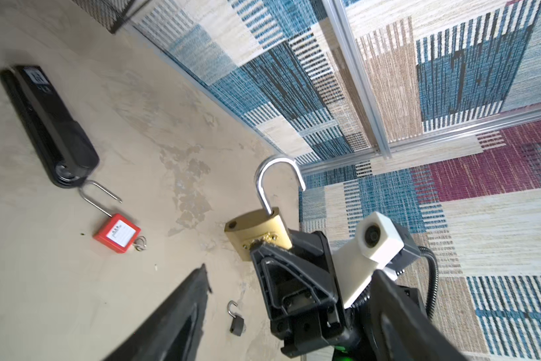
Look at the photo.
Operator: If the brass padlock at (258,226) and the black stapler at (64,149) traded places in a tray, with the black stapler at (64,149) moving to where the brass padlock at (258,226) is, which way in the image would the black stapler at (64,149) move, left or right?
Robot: right
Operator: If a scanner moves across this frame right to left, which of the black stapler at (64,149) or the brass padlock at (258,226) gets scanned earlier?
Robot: the brass padlock
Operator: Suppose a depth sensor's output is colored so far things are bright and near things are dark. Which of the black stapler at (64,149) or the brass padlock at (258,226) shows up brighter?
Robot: the black stapler
